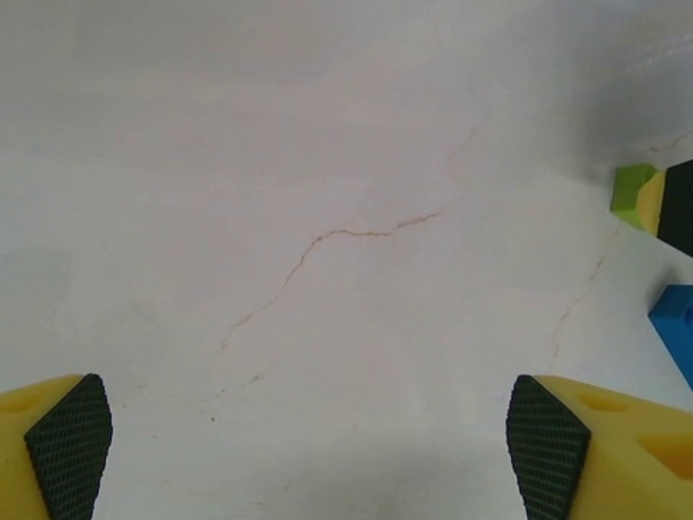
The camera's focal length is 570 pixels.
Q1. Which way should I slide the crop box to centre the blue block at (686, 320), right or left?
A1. Right

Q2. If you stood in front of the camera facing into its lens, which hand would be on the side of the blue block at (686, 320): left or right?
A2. Left

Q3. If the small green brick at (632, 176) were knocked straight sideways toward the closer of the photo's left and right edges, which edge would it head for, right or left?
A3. Right

